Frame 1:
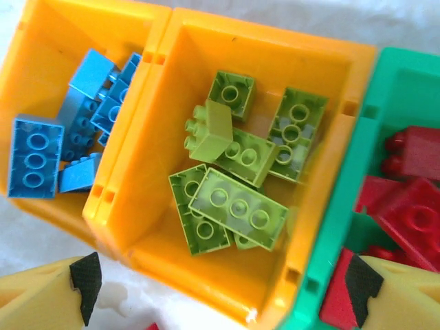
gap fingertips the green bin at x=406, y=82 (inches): 5
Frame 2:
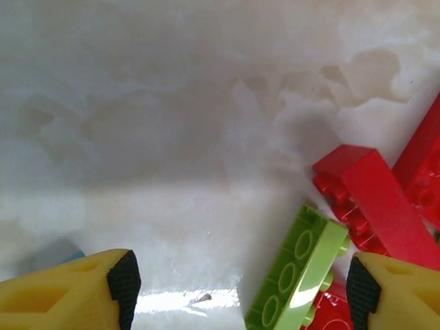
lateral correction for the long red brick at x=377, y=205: right
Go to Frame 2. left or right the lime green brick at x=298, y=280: right
